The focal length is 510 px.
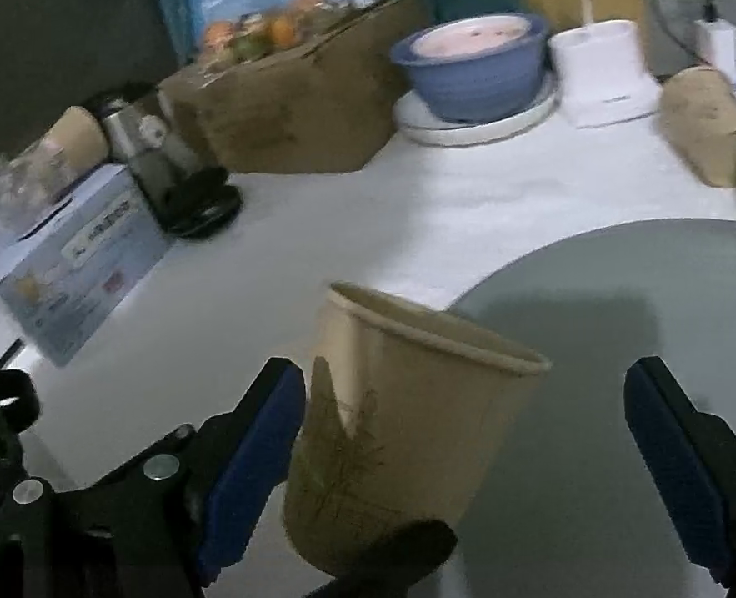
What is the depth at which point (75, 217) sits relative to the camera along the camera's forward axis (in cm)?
42.0

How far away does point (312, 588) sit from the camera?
216mm

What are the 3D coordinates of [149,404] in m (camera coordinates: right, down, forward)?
(-0.161, 0.080, 0.349)

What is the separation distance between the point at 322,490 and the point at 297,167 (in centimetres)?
45.0

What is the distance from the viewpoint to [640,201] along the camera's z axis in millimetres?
333

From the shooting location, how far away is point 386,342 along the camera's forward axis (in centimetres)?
12.4

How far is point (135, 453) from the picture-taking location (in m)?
0.317

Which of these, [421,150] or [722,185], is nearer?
[722,185]

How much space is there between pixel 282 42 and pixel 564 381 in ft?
1.373

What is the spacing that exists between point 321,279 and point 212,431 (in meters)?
0.303

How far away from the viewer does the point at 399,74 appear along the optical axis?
0.535 m

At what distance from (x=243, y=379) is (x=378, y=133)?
30.8 cm

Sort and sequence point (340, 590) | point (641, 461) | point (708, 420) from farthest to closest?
point (641, 461) > point (340, 590) > point (708, 420)

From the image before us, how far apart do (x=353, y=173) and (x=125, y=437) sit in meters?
0.328

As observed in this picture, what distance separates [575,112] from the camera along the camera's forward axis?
44.5cm

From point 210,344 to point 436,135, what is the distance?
11.13 inches

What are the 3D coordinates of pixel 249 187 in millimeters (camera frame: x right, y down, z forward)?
(-138, -123, 569)

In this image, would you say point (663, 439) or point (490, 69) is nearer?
point (663, 439)

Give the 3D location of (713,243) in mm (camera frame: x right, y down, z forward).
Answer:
(217, -29, 272)

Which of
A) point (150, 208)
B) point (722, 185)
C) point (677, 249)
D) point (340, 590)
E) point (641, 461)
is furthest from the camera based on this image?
point (150, 208)

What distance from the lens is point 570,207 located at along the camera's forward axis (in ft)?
1.170

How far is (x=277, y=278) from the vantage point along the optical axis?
1.357ft

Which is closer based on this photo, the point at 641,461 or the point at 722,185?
the point at 641,461
